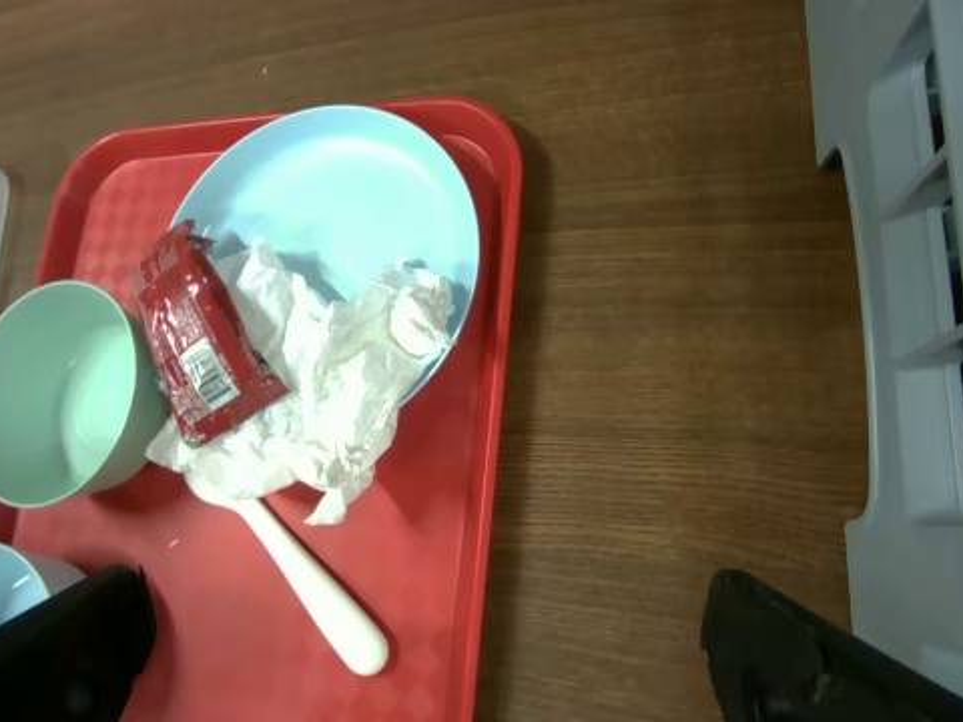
- What two moves in the plane perpendicular to the gripper's axis would put the TCP in line with the pale blue plate at pixel (338, 183)? No need to be exact. Reply in plain English.
- Relative to where the gripper currently aims, the pale blue plate at pixel (338, 183) lies 5cm left and 1cm up.
- By how much should the gripper move forward to bring its tips level with the mint-green bowl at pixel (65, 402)? No need to be exact. Reply in plain English.
- The forward offset of the mint-green bowl from the gripper's fingertips along the gripper's axis is 27cm.
- What is the Euclidean distance from the gripper fingertips to the red wrapper? No need to be exact. Reply in plain English.
- From the end effector fingertips to the red wrapper it is 24cm.
- How far do you have to raise or lower the gripper, in its own frame, to point straight at the red tray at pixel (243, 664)? No need to be exact. Reply in plain English.
- Measured in the wrist cam image, the red tray's vertical distance from the end effector's aim line is 19cm down.
- Where is the mint-green bowl left-right relative to the gripper fingers, and how far? No need to be exact. Reply in plain English.
- Taken left-right from the claw, the mint-green bowl is located 21cm left.
- Looking at the gripper, is the red tray off to its left or its right? Reply in plain English.
- Measured against the claw, the red tray lies left.
